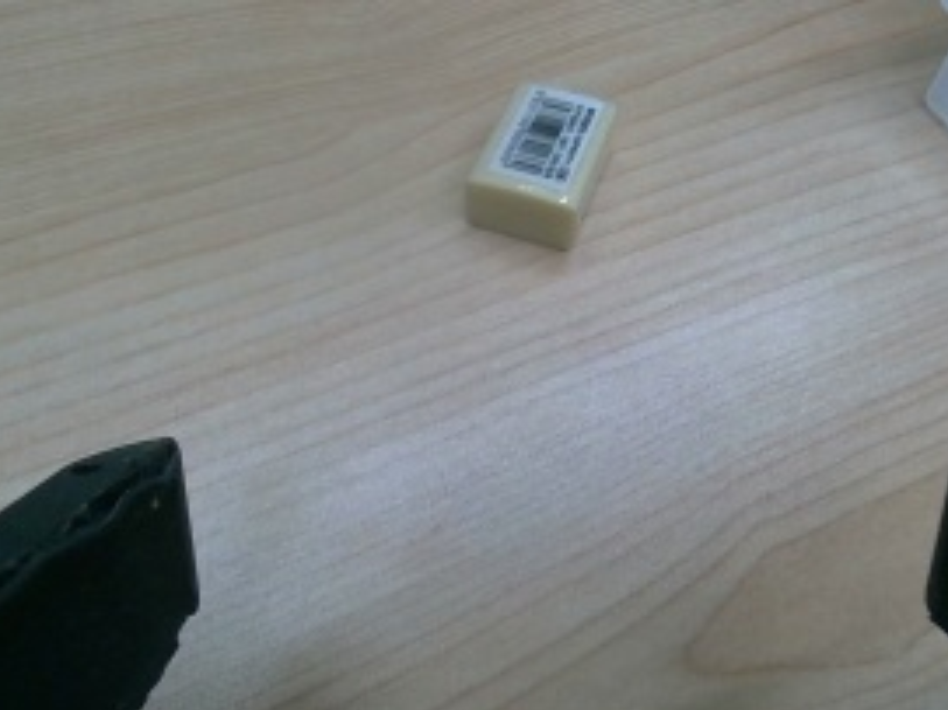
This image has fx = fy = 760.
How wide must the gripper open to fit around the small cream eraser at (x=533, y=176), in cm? 2.3 cm
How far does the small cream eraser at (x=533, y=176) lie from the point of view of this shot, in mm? 146 mm
